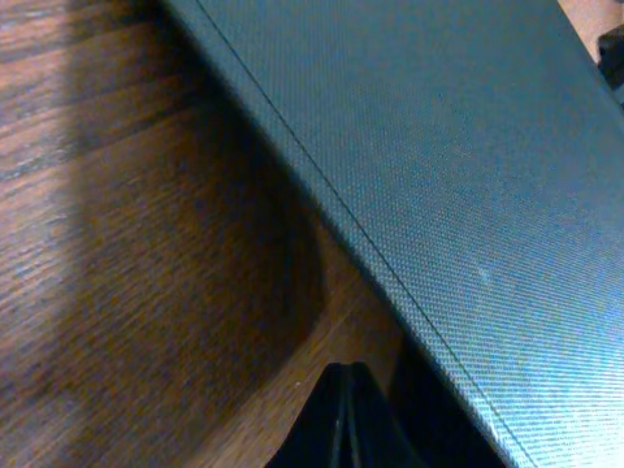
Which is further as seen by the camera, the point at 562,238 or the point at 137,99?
the point at 562,238

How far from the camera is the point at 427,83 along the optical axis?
0.097m

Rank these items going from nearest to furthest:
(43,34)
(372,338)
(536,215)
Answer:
(43,34) < (536,215) < (372,338)

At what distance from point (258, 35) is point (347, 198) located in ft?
0.103

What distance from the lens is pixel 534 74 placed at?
5.49 inches

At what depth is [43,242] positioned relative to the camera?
65mm

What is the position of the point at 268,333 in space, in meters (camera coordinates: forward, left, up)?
(0.100, 0.010, -0.023)

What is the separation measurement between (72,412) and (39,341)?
0.013 m

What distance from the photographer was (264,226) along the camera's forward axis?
0.320 feet

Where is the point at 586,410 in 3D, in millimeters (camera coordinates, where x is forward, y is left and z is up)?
(89, -61, -40)

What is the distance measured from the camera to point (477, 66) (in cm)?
11.6

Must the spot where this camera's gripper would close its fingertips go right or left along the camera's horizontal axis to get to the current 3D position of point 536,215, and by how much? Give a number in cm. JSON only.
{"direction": "right", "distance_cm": 5.0}

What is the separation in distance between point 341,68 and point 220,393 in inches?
2.78

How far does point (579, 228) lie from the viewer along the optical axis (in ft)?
0.382

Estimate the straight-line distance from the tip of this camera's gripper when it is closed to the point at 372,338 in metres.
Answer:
0.041

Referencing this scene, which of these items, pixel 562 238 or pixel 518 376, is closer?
pixel 518 376

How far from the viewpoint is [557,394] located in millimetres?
85

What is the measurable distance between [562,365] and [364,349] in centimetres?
5.8

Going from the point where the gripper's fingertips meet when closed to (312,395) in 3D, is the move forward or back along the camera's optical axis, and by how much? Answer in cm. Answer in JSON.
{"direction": "back", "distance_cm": 1.9}

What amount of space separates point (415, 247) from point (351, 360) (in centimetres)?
6.3

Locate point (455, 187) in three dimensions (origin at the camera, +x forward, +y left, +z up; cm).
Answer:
(8.9, -3.1, 1.0)

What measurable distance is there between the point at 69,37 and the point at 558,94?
0.151m

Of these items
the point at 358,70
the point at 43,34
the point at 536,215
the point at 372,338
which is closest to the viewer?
the point at 43,34

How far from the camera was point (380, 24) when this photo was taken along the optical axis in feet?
0.311

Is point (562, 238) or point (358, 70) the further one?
point (562, 238)

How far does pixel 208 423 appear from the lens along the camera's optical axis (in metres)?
0.089

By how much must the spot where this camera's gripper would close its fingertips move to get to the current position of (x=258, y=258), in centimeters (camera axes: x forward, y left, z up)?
(0.2, 2.0, 2.8)
